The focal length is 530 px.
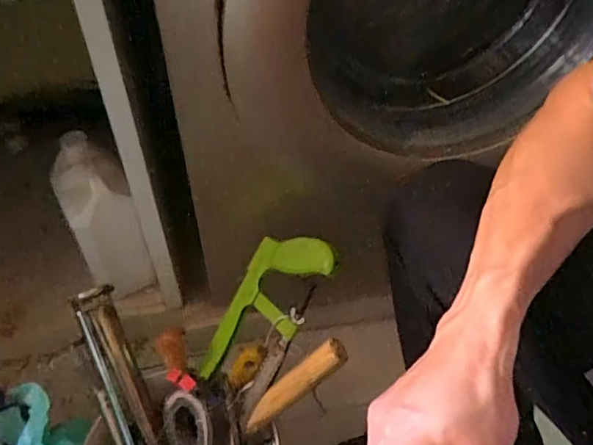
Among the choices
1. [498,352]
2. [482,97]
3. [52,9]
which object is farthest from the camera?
[482,97]

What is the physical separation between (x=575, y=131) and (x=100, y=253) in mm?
621

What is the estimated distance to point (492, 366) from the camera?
32.7 centimetres

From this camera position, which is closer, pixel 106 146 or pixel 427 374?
pixel 427 374

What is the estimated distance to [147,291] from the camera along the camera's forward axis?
2.743 ft

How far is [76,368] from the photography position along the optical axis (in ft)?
1.969

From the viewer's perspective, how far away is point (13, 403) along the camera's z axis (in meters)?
0.553

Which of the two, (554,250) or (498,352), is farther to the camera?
(554,250)

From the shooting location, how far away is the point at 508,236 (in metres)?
0.372

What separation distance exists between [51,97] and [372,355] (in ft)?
1.955

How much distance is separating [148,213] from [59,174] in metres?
0.132

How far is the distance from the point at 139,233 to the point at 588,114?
0.578 meters

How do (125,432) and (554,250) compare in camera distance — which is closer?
(554,250)

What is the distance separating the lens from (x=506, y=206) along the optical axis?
38.9cm

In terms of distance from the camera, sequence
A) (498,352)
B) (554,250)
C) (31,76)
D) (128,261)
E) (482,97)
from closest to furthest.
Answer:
1. (498,352)
2. (554,250)
3. (31,76)
4. (482,97)
5. (128,261)

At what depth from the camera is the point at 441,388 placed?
322 mm

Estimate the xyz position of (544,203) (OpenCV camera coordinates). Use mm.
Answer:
(175, -13, 378)

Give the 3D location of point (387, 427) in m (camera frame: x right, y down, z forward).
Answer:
(0.055, 0.123, 0.319)

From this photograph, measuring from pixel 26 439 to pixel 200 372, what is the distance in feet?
0.686

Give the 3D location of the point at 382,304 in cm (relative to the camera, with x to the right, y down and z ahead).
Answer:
(13.5, 12.9, 83.1)

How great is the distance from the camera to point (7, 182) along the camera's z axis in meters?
0.722

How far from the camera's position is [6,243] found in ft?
2.485

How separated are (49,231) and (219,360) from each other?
34.2 cm
